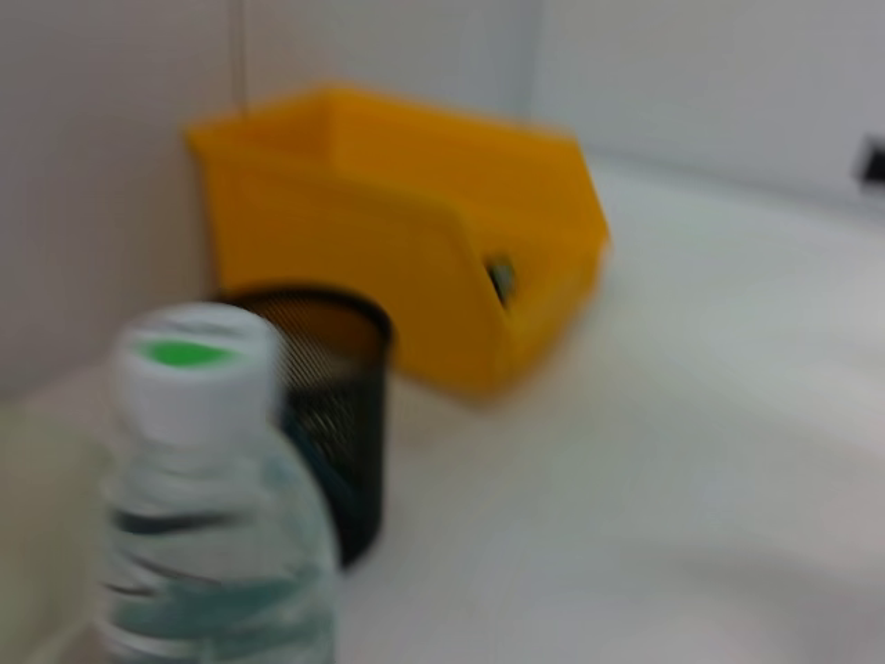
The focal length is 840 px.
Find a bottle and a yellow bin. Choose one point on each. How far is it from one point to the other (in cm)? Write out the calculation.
Bottle: at (219, 556), depth ~ 18.9 cm
Yellow bin: at (369, 194), depth ~ 42.9 cm
Offset in the image plane ~ 12.2 cm
Depth offset = 42.9 - 18.9 = 24.0 cm
Straight-line distance = sqrt(offset in the image plane**2 + depth offset**2) = sqrt(12.2**2 + 24.0**2) = 26.9 cm
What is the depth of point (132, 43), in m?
0.435
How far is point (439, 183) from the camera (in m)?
0.558
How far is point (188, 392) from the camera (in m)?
0.170
